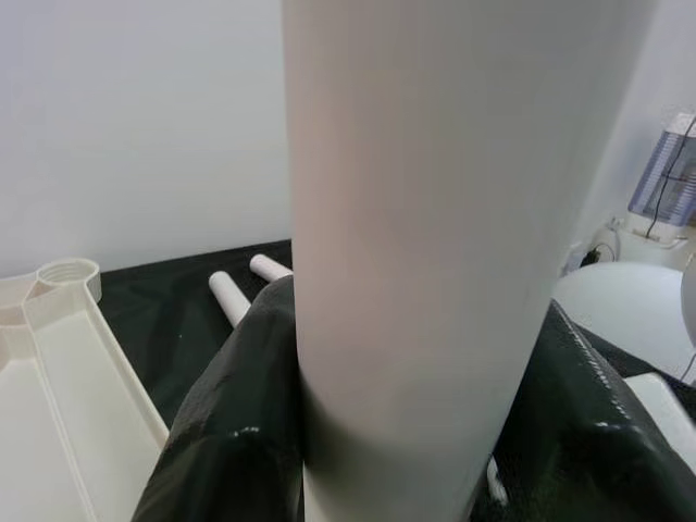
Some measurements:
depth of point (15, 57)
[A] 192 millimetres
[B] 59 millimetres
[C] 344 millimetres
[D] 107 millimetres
C
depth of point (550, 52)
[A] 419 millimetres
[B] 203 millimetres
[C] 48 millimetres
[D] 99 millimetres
C
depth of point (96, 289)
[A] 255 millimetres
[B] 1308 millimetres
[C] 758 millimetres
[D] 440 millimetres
D
